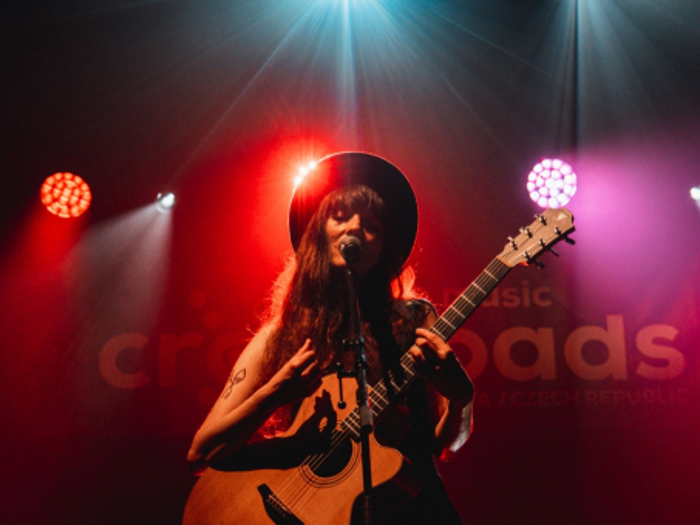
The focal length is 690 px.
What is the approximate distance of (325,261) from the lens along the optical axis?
2489 mm

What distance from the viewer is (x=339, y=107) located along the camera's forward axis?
261 inches

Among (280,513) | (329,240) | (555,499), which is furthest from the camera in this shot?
(555,499)

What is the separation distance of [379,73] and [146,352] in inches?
132

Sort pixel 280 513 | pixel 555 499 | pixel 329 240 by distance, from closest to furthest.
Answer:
pixel 280 513 → pixel 329 240 → pixel 555 499

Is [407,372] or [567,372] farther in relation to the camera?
[567,372]

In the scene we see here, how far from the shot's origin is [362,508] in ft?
5.67

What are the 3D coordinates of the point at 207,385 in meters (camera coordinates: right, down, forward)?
(-1.24, 1.08, 6.05)

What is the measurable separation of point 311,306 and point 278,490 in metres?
0.65

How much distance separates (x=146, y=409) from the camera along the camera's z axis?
6.01 metres

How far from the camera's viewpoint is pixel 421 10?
6.47 m

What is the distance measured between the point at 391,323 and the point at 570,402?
418 centimetres

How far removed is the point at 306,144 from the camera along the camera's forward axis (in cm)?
656

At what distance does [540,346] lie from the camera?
6056 mm

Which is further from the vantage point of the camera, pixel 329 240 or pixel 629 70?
pixel 629 70

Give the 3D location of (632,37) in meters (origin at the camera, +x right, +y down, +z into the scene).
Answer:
(2.62, -2.07, 6.53)

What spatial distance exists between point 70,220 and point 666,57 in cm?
573

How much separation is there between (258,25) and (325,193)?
443 centimetres

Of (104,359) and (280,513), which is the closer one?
(280,513)

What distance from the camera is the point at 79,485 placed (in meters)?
5.83

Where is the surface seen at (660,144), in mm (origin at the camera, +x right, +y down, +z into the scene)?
(2926, -1105, 6558)

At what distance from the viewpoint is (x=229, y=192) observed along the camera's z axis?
652 cm

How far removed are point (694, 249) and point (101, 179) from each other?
18.0 feet
